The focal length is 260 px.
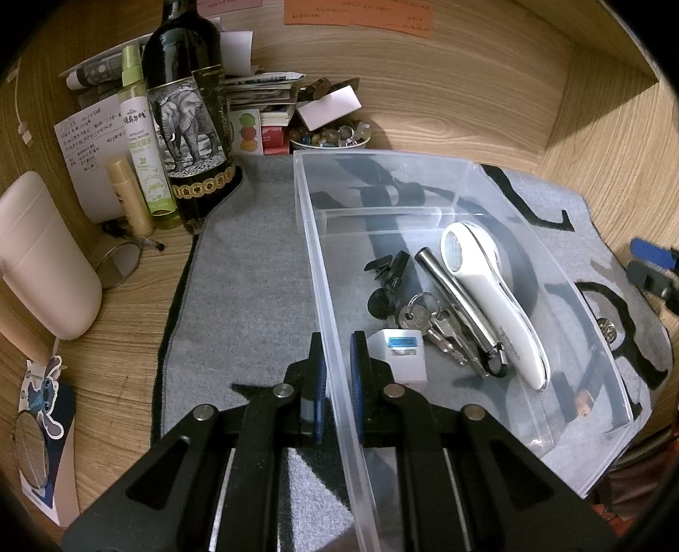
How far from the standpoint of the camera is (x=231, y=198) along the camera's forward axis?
0.733 feet

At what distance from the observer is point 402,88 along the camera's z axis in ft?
1.032

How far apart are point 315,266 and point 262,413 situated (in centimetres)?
6.4

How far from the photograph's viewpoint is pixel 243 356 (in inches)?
6.19

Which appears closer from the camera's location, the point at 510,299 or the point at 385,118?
the point at 510,299

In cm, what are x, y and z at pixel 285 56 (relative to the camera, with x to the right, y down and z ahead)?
(-7.5, -30.1, 25.9)

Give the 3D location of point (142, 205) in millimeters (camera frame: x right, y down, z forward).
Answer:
(-217, -77, 219)

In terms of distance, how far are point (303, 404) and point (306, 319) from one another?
10.7 cm

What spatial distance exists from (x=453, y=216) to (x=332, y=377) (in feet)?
0.715

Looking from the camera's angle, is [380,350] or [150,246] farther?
[150,246]

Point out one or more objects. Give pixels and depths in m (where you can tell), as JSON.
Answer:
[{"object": "wine bottle", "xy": [191, 119], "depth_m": 0.153}, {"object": "grey lettered mat", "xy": [246, 272], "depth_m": 0.202}, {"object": "small white box", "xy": [403, 353], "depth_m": 0.123}, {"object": "clear plastic bin", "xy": [425, 170]}]

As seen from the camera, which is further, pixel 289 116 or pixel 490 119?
pixel 490 119

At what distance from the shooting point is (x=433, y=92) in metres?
0.319

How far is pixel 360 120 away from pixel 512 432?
0.393 meters

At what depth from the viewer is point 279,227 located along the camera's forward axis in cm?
23.4

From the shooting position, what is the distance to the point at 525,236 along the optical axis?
15.8 centimetres

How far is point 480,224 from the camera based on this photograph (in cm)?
20.7

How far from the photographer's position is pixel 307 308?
0.186m
